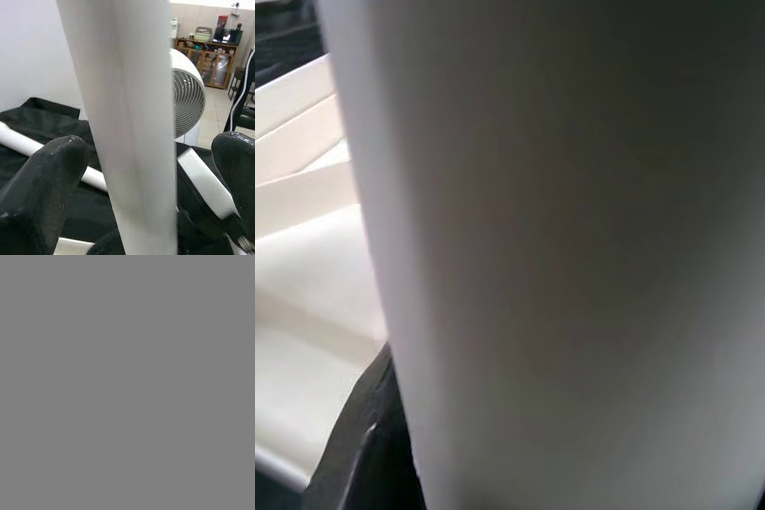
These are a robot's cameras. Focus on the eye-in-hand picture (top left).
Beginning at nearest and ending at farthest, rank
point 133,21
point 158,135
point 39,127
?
point 133,21 < point 158,135 < point 39,127

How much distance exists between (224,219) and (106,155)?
7.9cm

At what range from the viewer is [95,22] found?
0.207 feet

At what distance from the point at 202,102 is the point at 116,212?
53.4 cm

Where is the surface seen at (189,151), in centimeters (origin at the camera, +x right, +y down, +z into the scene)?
(4.1, 1.6, 14.2)

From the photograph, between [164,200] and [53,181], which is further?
[164,200]

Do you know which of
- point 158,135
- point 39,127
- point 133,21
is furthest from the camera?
point 39,127

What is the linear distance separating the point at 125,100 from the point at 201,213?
88 mm

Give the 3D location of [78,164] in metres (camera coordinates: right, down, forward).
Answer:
(-0.019, 0.015, 0.086)

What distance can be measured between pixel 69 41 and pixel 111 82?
0.019m

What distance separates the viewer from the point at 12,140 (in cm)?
43.0

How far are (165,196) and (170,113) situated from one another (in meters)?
0.039

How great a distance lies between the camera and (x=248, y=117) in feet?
3.134

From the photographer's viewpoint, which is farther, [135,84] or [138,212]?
[138,212]

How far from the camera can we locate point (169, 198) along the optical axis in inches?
3.97

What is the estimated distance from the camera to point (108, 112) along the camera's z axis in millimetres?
77

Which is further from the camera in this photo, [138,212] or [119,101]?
[138,212]

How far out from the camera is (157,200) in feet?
0.316

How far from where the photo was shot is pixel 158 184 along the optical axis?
93 millimetres

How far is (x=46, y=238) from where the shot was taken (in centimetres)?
6.1

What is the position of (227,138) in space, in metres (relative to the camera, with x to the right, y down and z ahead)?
(0.042, 0.004, 0.089)

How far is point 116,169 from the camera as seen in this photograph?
8.9 cm

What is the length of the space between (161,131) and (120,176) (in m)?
0.026
